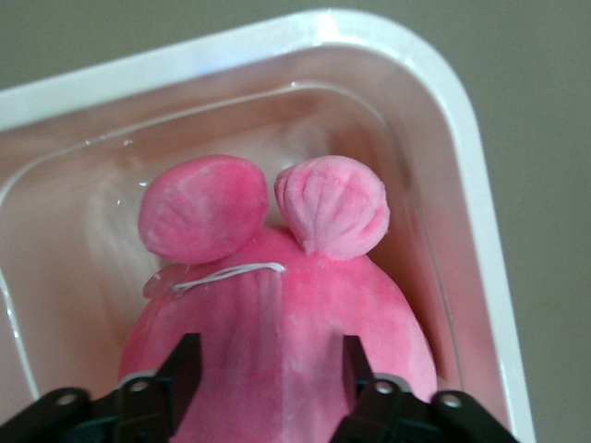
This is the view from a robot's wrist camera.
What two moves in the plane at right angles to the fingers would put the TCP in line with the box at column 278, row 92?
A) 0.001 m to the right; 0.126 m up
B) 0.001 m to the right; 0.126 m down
A) 0.001 m to the right; 0.126 m up
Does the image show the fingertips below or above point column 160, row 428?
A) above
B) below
A) above
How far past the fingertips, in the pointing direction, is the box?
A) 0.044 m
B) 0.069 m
A) 0.044 m
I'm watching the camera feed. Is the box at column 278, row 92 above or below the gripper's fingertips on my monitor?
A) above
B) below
A) above
